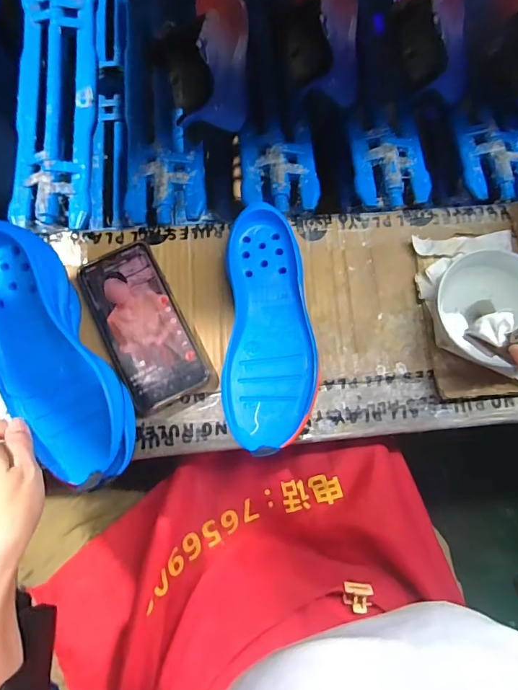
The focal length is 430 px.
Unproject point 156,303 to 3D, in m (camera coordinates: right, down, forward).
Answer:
(-0.101, -0.042, 0.430)

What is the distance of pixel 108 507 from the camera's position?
52.0 cm

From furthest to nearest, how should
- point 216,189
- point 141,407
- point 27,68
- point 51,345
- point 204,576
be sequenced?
1. point 216,189
2. point 27,68
3. point 204,576
4. point 141,407
5. point 51,345

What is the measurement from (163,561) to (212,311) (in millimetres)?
258

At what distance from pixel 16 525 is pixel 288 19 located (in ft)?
1.905

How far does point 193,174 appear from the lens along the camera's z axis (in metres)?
0.517

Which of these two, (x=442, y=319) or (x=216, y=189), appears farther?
(x=216, y=189)

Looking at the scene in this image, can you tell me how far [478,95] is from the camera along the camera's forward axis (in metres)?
0.532

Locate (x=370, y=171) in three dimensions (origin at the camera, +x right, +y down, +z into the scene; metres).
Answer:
(0.140, -0.218, 0.510)

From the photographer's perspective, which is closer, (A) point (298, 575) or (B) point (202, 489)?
(A) point (298, 575)

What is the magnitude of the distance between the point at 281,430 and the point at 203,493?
0.153m

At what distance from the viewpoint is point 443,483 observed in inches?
22.96

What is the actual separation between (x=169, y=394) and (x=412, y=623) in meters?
0.263

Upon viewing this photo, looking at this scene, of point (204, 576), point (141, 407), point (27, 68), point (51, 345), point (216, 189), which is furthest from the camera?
point (216, 189)

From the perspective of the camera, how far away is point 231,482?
0.488 meters

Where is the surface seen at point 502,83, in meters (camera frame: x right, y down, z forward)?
(0.315, -0.339, 0.507)

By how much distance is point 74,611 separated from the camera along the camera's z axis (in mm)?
464

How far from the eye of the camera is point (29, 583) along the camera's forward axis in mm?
478

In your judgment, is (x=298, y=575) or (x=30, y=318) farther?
(x=298, y=575)

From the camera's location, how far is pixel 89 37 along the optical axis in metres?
0.570

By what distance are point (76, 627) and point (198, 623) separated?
0.430 feet

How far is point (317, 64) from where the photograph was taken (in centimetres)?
48.8

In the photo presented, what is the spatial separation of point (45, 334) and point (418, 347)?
1.142 ft
